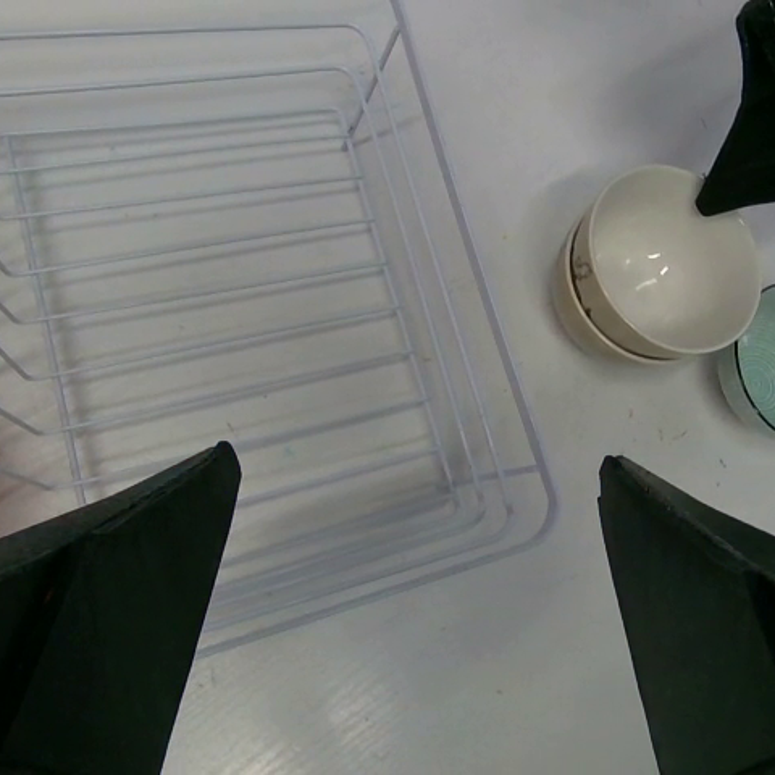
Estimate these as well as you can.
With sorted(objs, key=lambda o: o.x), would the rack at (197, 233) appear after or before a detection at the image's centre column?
before

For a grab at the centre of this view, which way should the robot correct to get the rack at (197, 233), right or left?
left

